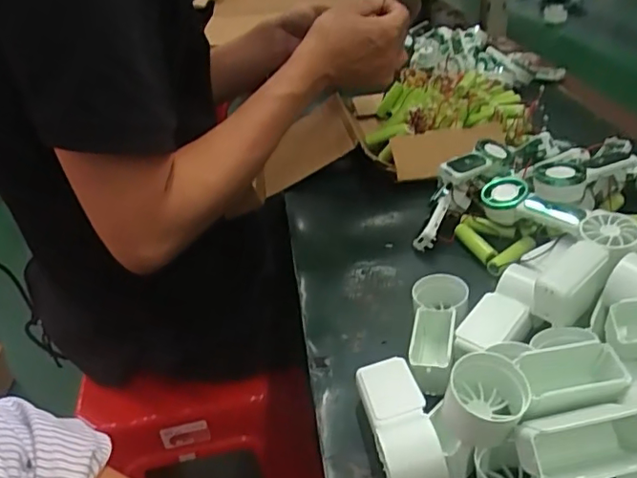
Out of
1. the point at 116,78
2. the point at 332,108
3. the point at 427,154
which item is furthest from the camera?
the point at 332,108

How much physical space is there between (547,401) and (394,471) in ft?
0.286

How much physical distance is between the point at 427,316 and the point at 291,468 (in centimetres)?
48.0

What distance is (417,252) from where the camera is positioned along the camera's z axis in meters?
0.515

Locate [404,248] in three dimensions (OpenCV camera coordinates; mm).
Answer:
(79, 8, 527)

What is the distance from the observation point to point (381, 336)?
42.9cm

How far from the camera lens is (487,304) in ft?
1.346

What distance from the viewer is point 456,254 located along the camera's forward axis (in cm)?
50.1

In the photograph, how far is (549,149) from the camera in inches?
20.49

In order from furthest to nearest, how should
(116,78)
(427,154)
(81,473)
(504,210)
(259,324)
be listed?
(259,324)
(427,154)
(504,210)
(116,78)
(81,473)

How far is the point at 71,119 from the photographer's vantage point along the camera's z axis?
18.32 inches

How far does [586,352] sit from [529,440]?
2.81 inches

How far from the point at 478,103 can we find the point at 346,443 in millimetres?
464

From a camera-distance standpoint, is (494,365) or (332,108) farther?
(332,108)

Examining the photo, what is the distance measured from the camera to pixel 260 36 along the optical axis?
80.8 centimetres

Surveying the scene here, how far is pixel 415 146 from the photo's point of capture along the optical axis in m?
0.635

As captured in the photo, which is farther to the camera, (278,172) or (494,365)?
(278,172)

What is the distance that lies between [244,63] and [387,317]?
0.588 metres

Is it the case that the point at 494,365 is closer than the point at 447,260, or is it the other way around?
the point at 494,365

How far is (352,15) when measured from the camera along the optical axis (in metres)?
0.629

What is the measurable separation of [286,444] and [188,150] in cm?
45.1

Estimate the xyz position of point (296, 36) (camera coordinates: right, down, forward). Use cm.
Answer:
(-2.9, -26.7, 75.9)

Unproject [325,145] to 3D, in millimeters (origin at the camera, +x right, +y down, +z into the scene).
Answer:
(9, -123, 757)
